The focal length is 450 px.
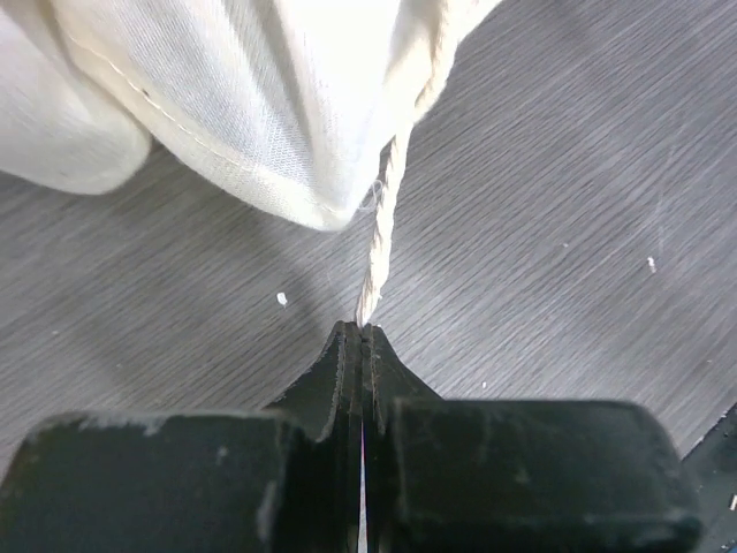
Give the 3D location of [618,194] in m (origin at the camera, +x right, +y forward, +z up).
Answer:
(0.123, 0.222, 0.042)

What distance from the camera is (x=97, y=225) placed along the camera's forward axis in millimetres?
157

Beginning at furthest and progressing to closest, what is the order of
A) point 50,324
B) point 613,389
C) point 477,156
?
point 613,389 → point 477,156 → point 50,324

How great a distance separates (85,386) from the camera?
0.510ft

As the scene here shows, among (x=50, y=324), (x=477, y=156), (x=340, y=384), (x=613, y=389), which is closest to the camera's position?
(x=340, y=384)

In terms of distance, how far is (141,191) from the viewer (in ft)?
0.53

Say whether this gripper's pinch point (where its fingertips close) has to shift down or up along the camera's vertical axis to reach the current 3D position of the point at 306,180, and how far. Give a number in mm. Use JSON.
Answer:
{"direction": "up", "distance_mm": 48}

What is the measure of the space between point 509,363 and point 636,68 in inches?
6.39

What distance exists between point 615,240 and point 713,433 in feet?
0.40

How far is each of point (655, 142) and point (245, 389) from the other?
23.1 centimetres

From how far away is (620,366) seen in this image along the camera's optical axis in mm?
222

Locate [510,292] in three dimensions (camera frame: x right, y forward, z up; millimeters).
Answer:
(64, 204, -6)

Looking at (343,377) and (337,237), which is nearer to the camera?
(343,377)

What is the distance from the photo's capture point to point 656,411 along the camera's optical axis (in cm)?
22.9

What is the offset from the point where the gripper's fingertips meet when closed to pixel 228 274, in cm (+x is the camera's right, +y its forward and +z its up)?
(-5.0, 2.0, 2.0)

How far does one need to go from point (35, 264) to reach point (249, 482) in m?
0.16

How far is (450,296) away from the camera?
19.6 cm

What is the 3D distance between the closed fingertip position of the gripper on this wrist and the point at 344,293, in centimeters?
3.6

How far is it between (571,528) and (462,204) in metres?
0.18

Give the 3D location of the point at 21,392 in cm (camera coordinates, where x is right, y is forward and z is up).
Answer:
(-11.7, 15.0, -3.8)

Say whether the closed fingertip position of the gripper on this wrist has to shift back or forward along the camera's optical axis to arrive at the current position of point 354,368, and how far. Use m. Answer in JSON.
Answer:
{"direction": "back", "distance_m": 0.048}

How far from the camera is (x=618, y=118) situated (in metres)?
0.22

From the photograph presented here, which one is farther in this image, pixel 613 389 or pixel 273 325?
pixel 613 389

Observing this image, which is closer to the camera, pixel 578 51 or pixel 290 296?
pixel 290 296

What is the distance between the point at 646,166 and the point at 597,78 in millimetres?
51

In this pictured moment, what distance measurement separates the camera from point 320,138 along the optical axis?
0.12 meters

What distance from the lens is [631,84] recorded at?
22.4 cm
